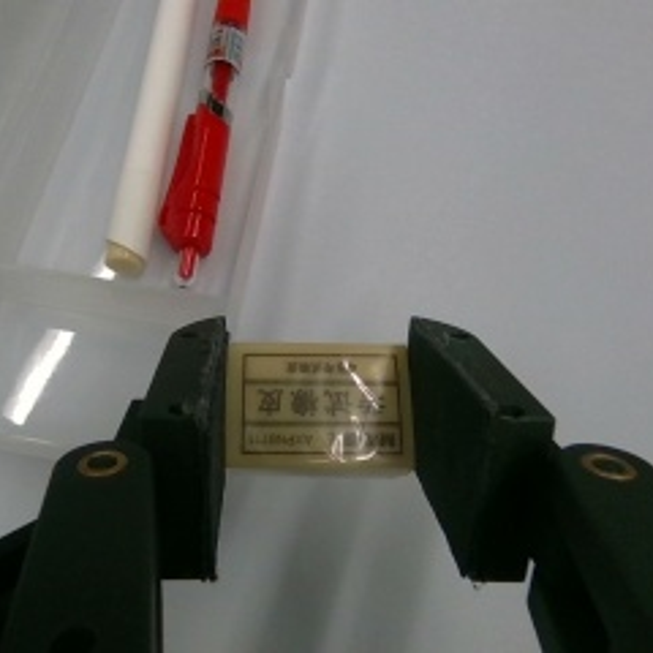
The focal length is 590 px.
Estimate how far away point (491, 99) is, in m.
0.194
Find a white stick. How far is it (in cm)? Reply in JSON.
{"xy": [137, 197], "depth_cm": 16.8}
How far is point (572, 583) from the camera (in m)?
0.064
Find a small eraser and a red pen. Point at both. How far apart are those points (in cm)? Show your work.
Small eraser: at (316, 395), depth: about 9.6 cm
Red pen: at (189, 213), depth: about 16.7 cm
Difference in the image plane: about 5.3 cm
Depth difference = 16.7 - 9.6 = 7.1 cm
Total distance = sqrt(difference in the image plane^2 + depth difference^2) = sqrt(5.3^2 + 7.1^2) = 8.9 cm
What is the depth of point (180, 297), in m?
0.165
